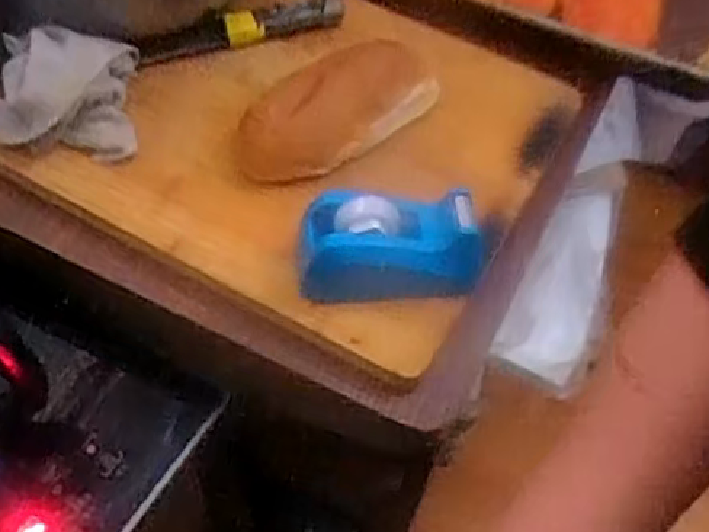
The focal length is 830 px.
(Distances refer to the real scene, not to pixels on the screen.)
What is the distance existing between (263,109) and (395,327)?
0.179m

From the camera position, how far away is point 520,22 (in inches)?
27.25

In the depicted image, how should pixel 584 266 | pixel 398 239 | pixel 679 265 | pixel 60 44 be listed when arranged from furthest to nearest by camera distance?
pixel 584 266
pixel 60 44
pixel 398 239
pixel 679 265

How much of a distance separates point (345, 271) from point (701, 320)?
0.737ft

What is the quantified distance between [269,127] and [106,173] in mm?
119

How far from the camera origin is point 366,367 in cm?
52.1

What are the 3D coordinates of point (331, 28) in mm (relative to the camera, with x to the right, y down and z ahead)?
(-18, -189, 662)

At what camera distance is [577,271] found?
117.5 cm

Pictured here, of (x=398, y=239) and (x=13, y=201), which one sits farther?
(x=13, y=201)

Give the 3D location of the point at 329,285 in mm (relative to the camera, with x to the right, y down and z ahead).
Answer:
(-16, 12, 526)

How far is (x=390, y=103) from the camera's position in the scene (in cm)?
59.1

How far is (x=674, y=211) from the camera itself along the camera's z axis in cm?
115.2

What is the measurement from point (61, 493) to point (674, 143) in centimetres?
124.0

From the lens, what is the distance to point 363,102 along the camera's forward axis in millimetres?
584

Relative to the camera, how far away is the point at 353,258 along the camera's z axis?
508 millimetres

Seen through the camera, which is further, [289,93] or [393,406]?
[289,93]

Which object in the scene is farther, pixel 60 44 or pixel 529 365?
pixel 529 365

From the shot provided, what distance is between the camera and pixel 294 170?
0.590m

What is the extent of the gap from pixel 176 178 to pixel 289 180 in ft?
0.261

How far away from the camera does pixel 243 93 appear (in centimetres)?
64.1

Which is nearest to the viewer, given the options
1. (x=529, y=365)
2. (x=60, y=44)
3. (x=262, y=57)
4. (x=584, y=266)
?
(x=60, y=44)

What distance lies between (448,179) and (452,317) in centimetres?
15.3

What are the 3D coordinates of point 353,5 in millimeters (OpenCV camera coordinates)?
(-1, -207, 661)
